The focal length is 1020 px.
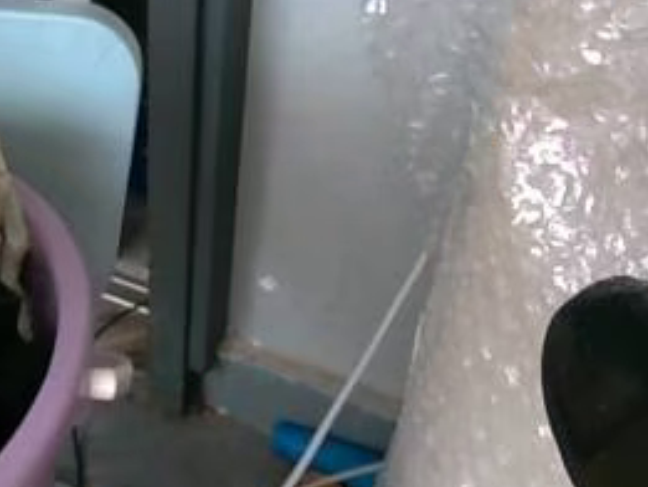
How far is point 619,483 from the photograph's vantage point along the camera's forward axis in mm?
92

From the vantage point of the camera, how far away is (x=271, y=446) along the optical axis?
3.601 feet

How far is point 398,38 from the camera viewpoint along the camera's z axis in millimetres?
295

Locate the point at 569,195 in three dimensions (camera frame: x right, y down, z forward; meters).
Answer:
(0.062, -0.012, 0.270)

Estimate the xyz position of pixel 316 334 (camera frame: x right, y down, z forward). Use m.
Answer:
(-0.010, 0.095, 1.044)

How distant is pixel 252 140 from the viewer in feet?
3.174

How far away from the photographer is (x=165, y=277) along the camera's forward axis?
3.403 feet

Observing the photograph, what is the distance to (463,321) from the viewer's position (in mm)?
307

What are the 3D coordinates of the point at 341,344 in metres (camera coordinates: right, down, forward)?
(0.016, 0.104, 1.040)

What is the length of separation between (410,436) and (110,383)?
128 millimetres

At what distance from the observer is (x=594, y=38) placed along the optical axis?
25.4 cm

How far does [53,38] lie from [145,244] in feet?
2.003

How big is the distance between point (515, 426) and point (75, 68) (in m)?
0.323

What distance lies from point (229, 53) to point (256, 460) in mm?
444

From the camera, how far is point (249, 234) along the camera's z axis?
101.7 cm

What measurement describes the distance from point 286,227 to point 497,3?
0.733 meters

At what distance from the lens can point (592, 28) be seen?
254 millimetres

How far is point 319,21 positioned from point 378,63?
0.606 meters
